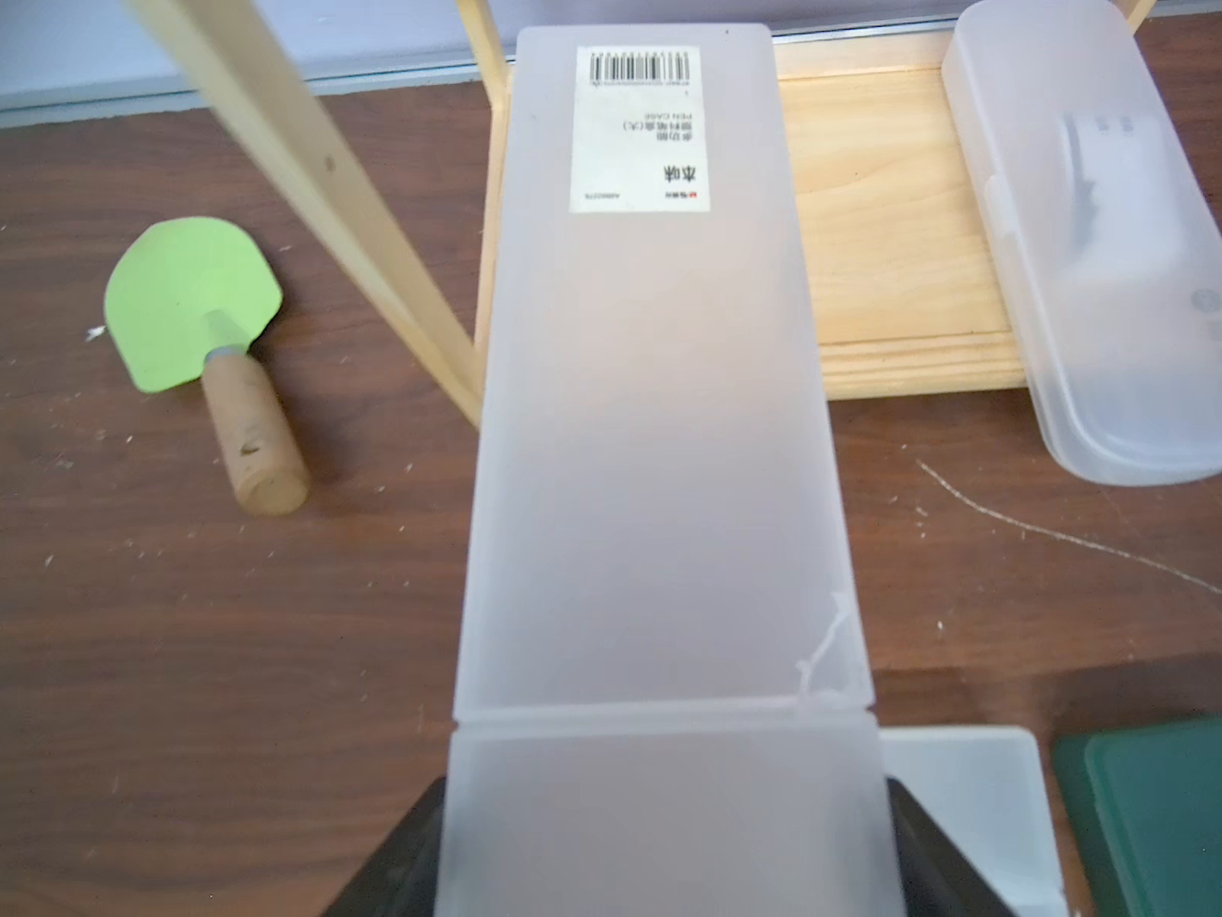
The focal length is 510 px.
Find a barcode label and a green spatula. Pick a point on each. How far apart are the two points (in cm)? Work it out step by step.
Barcode label: at (634, 68), depth ~ 13.8 cm
Green spatula: at (191, 288), depth ~ 24.9 cm
Gap across the image ~ 22.5 cm
Depth gap = 24.9 - 13.8 = 11.1 cm
Straight-line distance = sqrt(gap across the image**2 + depth gap**2) = sqrt(22.5**2 + 11.1**2) = 25.1 cm
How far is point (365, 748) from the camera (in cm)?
19.1
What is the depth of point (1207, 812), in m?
0.161
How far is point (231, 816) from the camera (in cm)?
18.6
